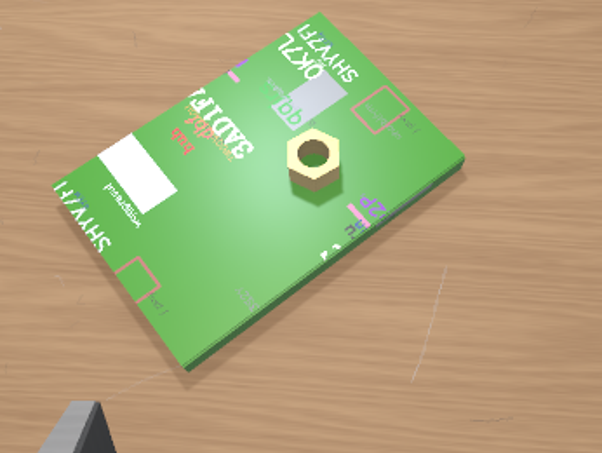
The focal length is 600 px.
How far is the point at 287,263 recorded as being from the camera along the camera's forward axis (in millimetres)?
296

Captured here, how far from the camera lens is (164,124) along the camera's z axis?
1.092 feet

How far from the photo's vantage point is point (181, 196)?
0.314m

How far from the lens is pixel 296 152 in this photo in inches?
12.06

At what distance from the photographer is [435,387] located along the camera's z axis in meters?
0.279

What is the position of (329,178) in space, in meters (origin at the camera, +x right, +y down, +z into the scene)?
(0.015, -0.024, 0.308)

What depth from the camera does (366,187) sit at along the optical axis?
0.312 meters

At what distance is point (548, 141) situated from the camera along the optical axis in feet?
1.094

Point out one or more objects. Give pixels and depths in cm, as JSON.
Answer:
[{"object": "book", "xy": [234, 197], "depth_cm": 31.2}, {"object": "nut", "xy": [308, 147], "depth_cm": 31.5}]

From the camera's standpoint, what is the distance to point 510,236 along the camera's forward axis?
311 millimetres

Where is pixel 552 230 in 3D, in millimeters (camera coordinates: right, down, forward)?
(132, 3, 311)

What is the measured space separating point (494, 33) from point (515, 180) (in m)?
0.098
